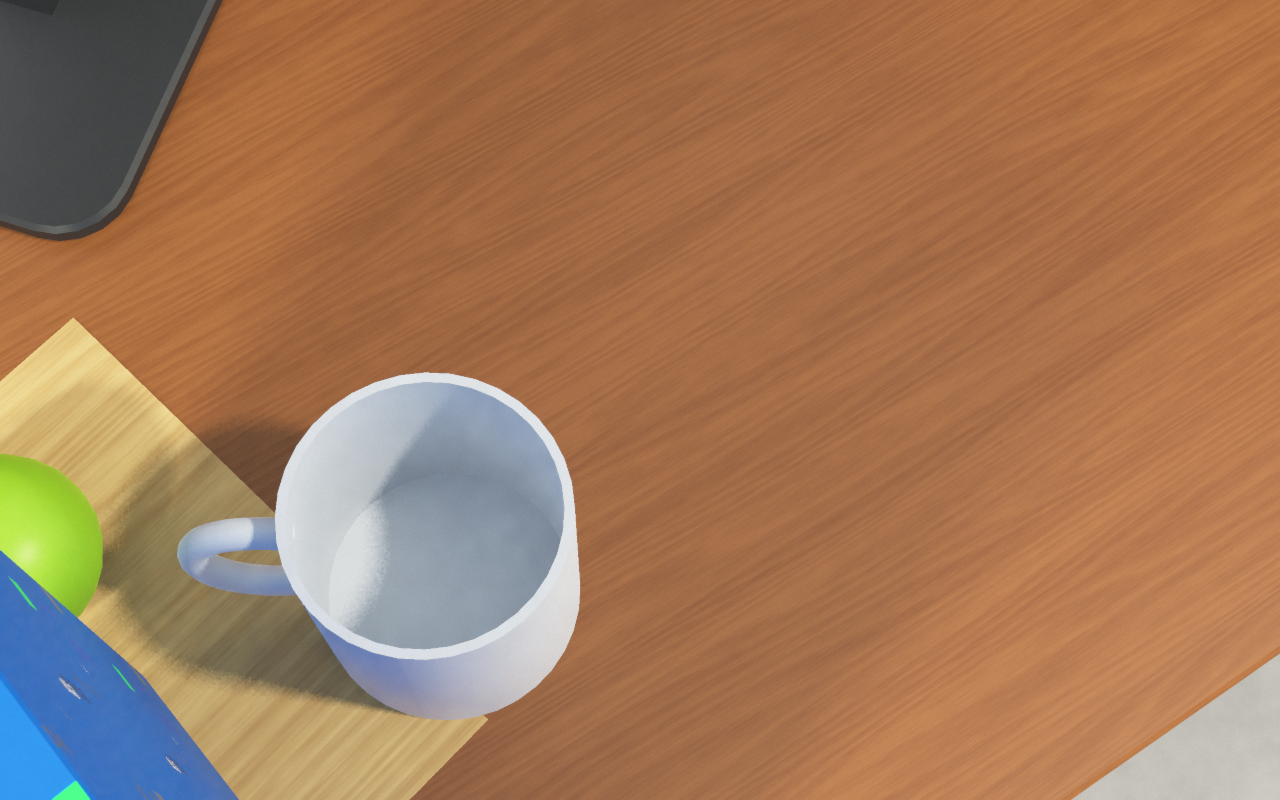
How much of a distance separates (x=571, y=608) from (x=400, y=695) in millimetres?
61

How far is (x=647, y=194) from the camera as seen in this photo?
2.279 ft

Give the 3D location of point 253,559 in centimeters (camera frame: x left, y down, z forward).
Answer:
(13.2, 5.4, 64.5)

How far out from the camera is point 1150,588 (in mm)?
646

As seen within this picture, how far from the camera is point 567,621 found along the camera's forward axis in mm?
611

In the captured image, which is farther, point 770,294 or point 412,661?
point 770,294

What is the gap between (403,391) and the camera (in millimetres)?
573

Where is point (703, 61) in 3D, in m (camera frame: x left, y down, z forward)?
(-0.024, -0.128, 0.714)

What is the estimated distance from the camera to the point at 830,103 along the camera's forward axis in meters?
0.708

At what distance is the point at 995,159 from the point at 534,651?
0.261m

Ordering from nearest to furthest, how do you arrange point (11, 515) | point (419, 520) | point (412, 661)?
1. point (412, 661)
2. point (11, 515)
3. point (419, 520)

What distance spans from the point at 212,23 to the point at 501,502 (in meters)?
0.222

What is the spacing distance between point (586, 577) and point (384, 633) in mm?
71

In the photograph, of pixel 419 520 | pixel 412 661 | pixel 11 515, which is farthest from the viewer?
pixel 419 520

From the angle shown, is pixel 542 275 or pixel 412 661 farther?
pixel 542 275

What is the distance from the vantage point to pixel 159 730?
1.726ft

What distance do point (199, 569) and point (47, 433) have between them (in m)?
0.109

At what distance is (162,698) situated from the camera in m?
0.628

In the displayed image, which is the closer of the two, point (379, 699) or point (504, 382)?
point (379, 699)

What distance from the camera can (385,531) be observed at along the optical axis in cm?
64.4

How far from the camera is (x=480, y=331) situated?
0.675m

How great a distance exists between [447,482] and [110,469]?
0.385ft

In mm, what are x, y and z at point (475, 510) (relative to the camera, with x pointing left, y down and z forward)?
(56, 38, 647)
